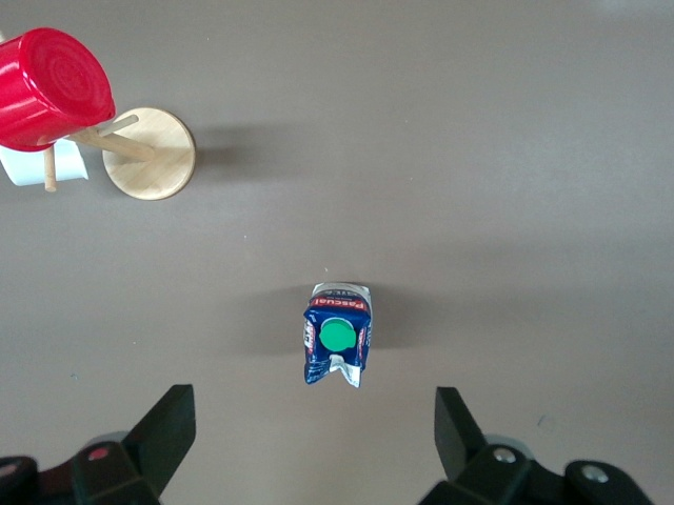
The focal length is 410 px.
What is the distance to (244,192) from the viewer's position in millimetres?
575

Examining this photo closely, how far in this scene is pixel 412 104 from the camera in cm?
56.1

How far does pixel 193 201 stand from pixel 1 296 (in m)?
0.319

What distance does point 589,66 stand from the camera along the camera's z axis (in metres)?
0.554

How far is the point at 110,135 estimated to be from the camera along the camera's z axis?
0.461 meters

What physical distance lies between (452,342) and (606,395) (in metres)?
0.247

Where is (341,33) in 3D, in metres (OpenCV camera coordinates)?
(0.002, -0.304, 0.551)

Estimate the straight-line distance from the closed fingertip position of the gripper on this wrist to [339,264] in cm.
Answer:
42.5

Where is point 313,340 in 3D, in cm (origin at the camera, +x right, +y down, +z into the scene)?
(-2.7, 8.3, 40.8)

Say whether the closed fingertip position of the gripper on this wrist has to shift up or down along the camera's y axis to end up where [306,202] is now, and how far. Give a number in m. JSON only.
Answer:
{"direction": "up", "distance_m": 0.139}

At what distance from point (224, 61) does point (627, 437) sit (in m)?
0.803

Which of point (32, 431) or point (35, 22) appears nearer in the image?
point (35, 22)

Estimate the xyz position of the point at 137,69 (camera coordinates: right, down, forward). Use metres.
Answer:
(-0.280, -0.258, 0.558)

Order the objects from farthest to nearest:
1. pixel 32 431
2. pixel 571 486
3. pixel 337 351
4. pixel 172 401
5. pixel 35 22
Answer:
pixel 32 431 > pixel 35 22 > pixel 337 351 > pixel 172 401 > pixel 571 486

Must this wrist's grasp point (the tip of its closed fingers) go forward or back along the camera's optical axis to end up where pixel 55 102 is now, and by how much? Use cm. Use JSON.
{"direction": "forward", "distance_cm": 11.0}

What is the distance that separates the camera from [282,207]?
1.895 feet

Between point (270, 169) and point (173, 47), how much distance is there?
0.692ft

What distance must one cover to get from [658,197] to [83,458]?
710 millimetres

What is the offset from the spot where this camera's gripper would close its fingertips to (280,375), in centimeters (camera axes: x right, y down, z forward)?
(-7.8, 11.3, 44.1)

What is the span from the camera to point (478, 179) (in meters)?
0.571

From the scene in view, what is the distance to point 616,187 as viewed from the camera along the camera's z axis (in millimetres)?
570

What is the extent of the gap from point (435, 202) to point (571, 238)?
0.202m

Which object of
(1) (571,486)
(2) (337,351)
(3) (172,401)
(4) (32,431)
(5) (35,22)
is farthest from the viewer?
(4) (32,431)

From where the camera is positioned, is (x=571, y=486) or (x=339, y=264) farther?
(x=339, y=264)

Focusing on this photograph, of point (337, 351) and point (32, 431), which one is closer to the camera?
point (337, 351)

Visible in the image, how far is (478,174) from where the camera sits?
0.570 metres

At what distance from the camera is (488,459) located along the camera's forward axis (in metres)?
0.104
